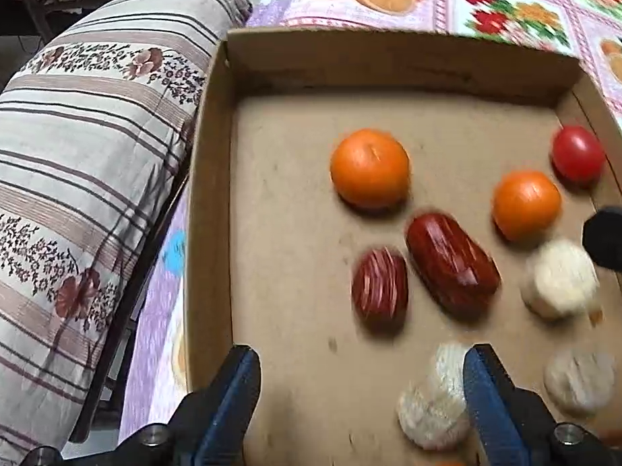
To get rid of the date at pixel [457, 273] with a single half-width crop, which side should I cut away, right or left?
Right.
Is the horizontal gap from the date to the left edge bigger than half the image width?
Yes.
